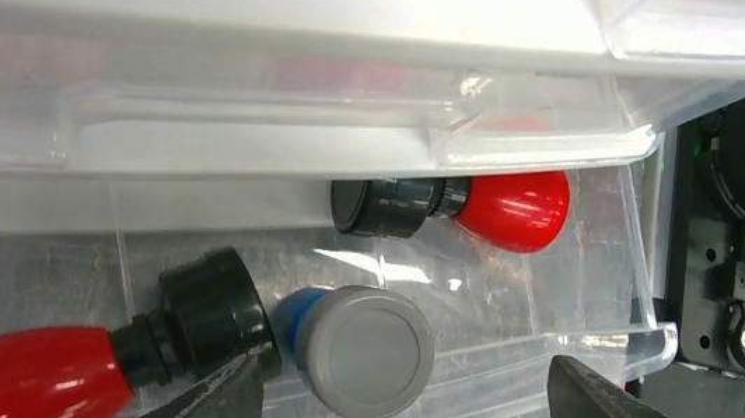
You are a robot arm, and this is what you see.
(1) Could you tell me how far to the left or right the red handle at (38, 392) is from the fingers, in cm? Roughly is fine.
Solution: Left: 9cm.
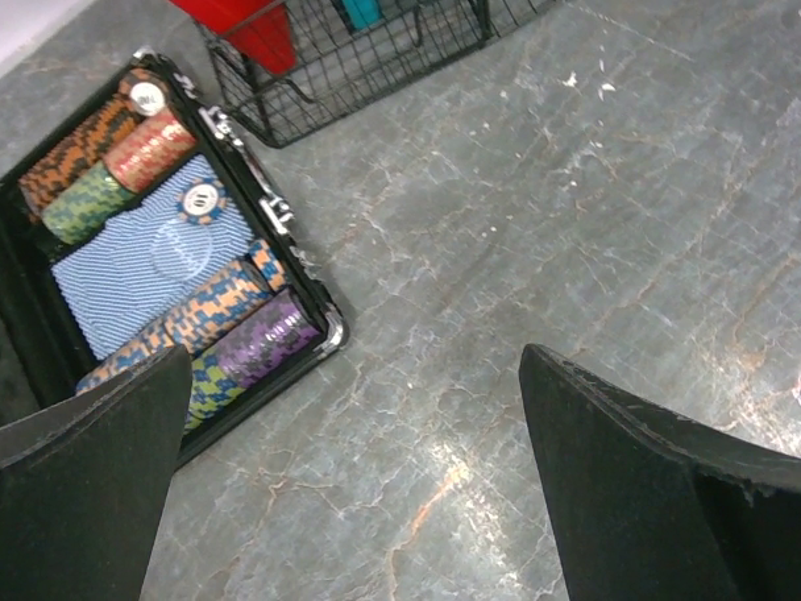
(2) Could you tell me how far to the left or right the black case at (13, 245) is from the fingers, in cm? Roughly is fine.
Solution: Left: 29cm.
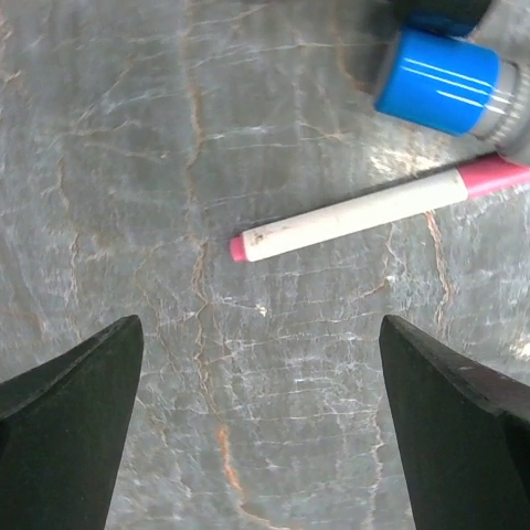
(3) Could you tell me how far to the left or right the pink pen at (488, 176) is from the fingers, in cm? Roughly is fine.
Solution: Right: 8cm.
